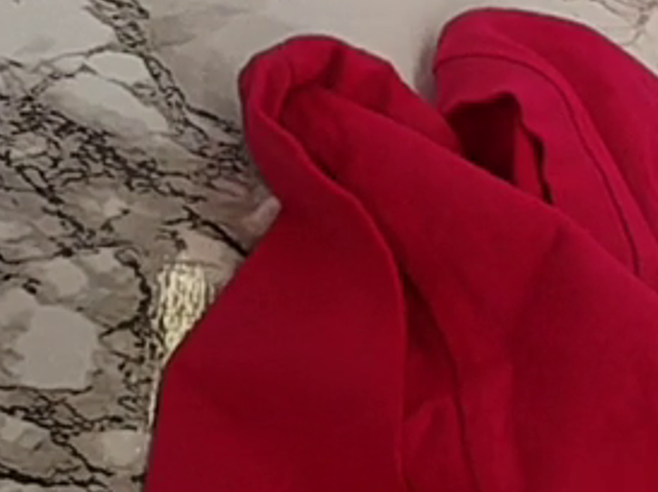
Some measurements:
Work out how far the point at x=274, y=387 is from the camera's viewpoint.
approximately 18.3 cm

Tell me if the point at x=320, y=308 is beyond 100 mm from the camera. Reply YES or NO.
YES

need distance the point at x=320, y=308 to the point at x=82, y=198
approximately 6.9 cm

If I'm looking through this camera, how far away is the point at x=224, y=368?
approximately 18.8 cm

